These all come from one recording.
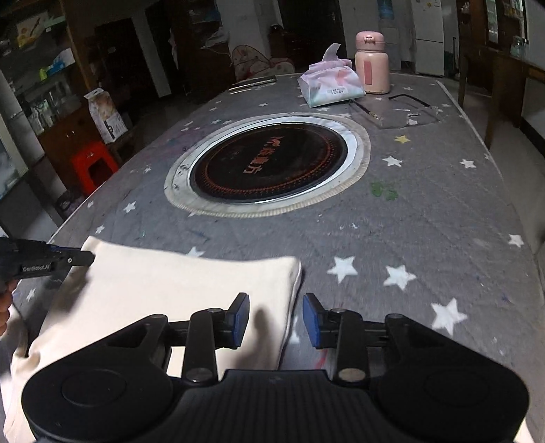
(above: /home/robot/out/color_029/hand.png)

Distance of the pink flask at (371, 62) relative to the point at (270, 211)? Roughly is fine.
45 centimeters
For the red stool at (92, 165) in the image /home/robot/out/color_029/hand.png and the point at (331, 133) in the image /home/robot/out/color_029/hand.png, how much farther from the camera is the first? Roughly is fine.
120 centimeters
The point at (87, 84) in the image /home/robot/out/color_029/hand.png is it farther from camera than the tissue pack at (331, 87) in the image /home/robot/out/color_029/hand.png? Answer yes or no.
yes
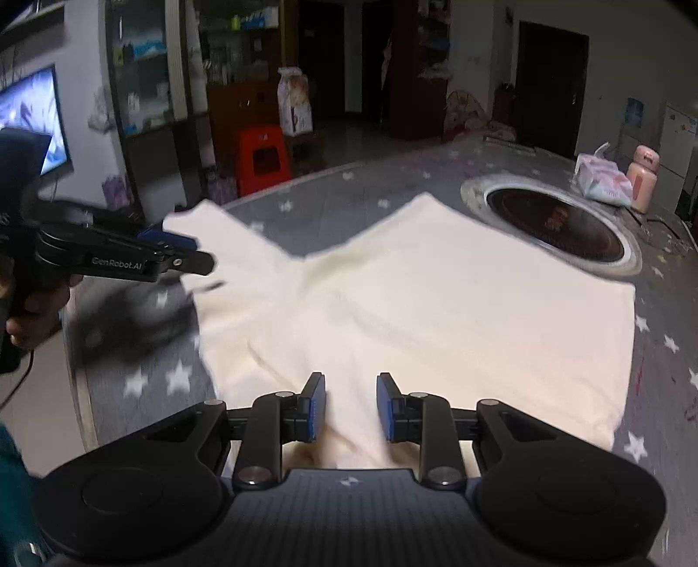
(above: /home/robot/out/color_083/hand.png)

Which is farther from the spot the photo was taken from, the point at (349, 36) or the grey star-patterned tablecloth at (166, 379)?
the point at (349, 36)
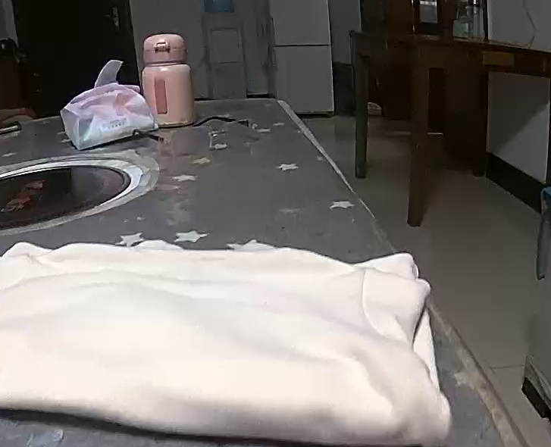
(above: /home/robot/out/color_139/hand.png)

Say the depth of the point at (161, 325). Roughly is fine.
26 centimeters
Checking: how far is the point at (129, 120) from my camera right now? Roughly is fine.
80 centimeters
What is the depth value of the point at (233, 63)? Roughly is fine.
485 centimeters
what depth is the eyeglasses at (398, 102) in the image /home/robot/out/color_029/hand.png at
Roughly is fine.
45 centimeters
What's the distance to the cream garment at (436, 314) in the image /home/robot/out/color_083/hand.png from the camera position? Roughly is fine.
24 centimeters
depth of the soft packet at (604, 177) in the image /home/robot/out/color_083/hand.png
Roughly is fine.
46 centimeters
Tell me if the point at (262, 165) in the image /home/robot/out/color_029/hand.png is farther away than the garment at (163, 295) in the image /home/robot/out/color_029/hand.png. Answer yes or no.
yes
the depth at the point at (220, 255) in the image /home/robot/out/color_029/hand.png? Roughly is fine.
24 centimeters
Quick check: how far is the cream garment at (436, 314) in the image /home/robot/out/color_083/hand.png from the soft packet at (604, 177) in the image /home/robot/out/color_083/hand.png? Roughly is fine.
56 centimeters
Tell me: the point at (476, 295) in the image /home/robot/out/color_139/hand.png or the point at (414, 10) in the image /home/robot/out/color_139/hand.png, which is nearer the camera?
the point at (476, 295) in the image /home/robot/out/color_139/hand.png
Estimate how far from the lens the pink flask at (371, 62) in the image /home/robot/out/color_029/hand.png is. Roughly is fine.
46 centimeters
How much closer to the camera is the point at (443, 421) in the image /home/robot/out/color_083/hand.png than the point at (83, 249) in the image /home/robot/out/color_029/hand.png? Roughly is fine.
19 centimeters
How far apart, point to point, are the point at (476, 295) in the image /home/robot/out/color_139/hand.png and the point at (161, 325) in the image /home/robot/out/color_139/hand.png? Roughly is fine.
173 centimeters
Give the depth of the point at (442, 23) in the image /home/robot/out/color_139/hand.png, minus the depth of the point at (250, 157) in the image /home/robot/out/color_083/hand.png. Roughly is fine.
201 centimeters
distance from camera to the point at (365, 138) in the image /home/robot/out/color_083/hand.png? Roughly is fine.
361 centimeters
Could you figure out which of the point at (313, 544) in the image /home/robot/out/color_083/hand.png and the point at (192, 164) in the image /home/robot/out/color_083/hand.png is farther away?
the point at (192, 164) in the image /home/robot/out/color_083/hand.png
